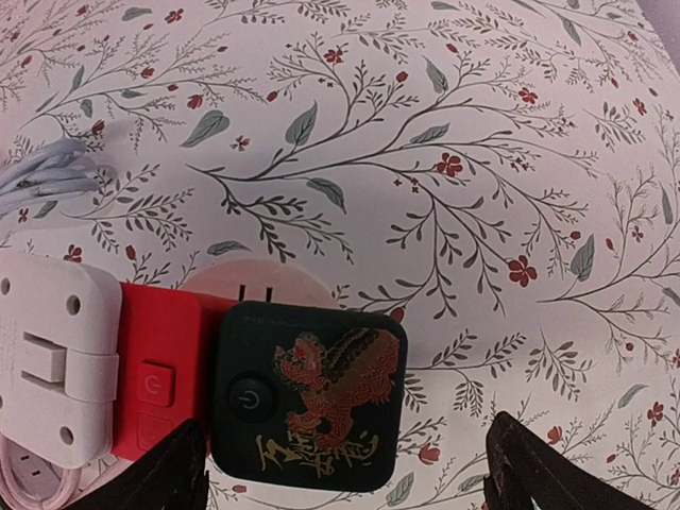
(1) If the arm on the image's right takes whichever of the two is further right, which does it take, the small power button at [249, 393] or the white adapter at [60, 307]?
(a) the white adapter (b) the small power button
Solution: b
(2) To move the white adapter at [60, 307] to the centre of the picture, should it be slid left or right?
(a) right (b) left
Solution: a
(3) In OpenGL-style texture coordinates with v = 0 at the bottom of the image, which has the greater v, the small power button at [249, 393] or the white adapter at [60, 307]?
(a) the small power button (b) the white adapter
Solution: b
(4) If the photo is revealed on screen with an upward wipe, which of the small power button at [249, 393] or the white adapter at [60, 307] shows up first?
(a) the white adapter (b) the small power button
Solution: b
